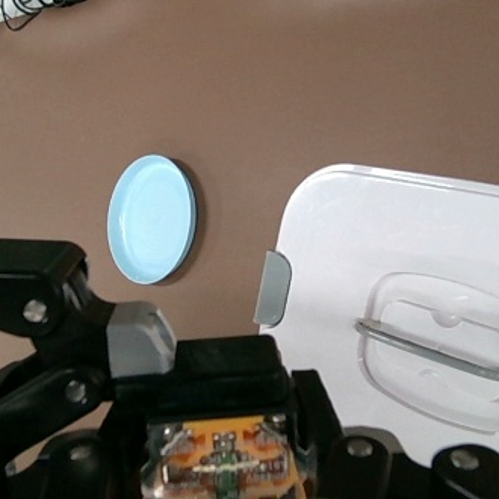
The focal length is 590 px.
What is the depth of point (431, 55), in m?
0.606
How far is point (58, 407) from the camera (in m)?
0.133
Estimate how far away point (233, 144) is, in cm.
76.8
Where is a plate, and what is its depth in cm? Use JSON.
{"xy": [154, 204], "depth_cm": 83.1}
